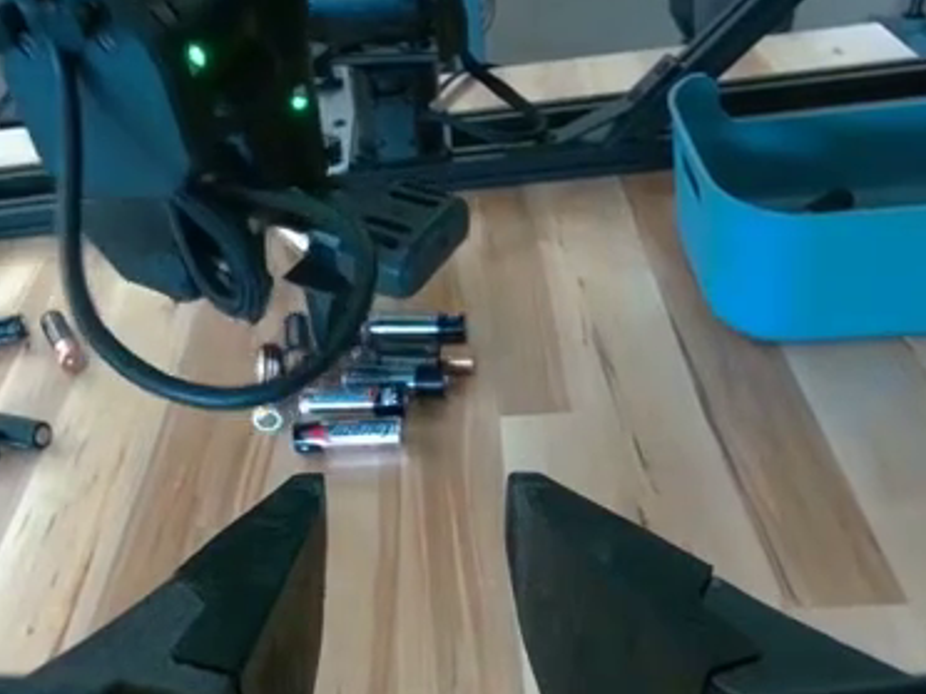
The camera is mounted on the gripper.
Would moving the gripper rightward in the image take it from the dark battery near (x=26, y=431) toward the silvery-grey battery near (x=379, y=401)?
yes
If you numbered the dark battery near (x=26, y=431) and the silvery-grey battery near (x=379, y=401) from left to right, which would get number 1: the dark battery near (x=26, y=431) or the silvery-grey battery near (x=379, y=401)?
the dark battery
